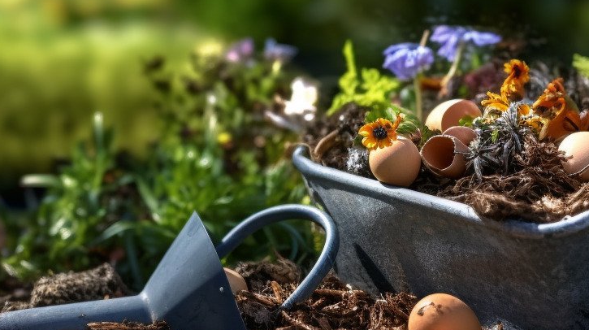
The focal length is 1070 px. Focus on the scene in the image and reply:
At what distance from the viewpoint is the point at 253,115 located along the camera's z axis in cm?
383

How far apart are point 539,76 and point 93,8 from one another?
4772 mm

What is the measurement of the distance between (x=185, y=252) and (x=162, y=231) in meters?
0.80

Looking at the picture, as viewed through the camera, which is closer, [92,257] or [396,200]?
[396,200]

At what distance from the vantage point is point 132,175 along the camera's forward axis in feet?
12.1

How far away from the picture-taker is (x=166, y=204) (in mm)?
3537

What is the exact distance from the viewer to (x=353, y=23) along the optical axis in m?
6.22

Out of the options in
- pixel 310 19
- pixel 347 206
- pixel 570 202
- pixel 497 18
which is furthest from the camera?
pixel 310 19

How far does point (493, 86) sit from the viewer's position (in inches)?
123

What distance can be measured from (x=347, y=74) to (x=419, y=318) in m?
0.93

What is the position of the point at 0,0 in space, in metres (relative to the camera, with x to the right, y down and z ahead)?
(-1.89, -1.07, 7.15)

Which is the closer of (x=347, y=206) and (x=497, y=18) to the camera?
(x=347, y=206)

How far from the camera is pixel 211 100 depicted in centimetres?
382

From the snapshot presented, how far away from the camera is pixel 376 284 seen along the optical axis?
2.81 metres

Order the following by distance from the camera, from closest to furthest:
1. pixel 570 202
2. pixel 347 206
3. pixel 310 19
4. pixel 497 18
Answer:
pixel 570 202
pixel 347 206
pixel 497 18
pixel 310 19

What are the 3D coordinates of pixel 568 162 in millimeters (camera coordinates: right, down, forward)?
(662, -7, 2538)

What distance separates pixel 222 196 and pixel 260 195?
0.12 metres

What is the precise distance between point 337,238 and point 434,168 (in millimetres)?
302

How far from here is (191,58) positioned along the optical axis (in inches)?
159

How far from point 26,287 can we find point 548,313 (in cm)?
185

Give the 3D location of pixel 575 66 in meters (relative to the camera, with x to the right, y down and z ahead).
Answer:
(0.82, -0.29, 3.07)

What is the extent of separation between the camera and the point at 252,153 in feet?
12.4
